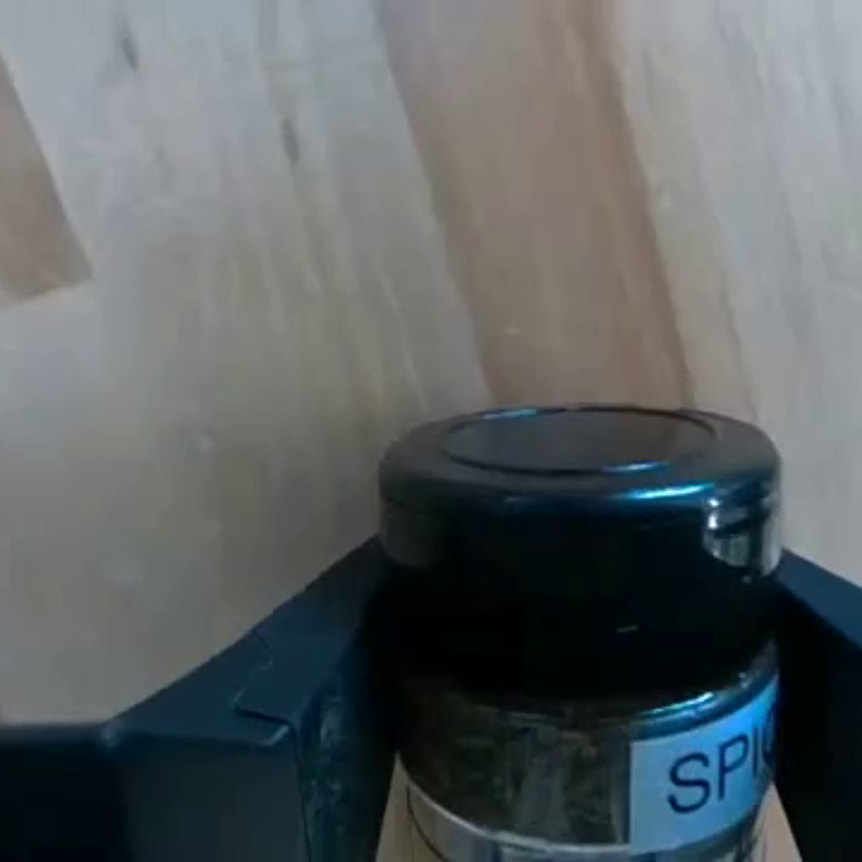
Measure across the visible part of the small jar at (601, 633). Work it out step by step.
Actual span: about 4.1 cm
Edges: (393, 633), (772, 633)
Span in pixels = 772 - 393 = 379 px
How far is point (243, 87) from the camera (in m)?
0.10
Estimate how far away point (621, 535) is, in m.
0.07
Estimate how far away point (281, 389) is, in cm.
10.4
